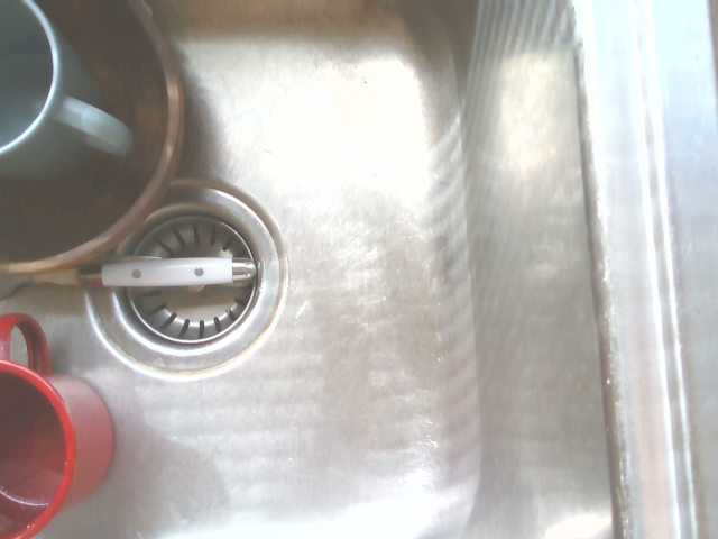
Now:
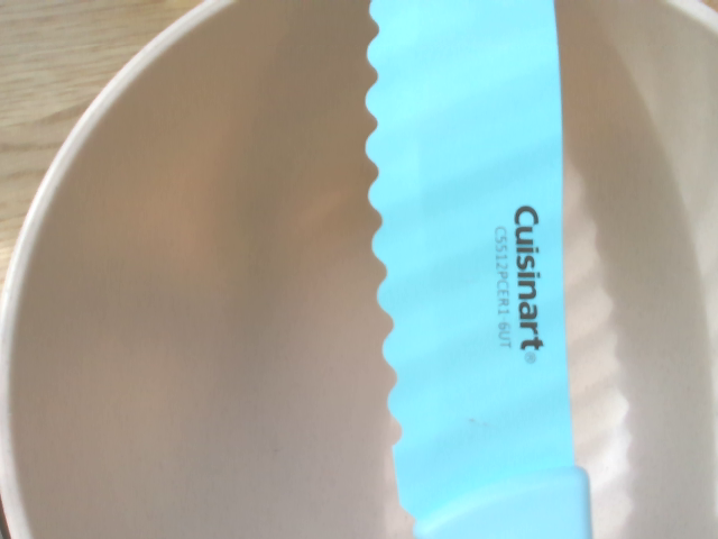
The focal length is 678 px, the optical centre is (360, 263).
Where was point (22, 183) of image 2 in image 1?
out of view
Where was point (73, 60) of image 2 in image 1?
out of view
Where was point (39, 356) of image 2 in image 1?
out of view
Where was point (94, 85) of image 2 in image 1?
out of view
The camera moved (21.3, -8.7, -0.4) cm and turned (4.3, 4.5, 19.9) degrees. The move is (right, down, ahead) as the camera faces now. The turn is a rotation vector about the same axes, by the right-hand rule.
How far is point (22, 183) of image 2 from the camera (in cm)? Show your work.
Match in image 1: out of view, so can't triangulate
Estimated depth ≈ 24.4 cm
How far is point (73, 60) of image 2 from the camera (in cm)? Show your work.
Match in image 1: out of view, so can't triangulate
Estimated depth ≈ 25.2 cm
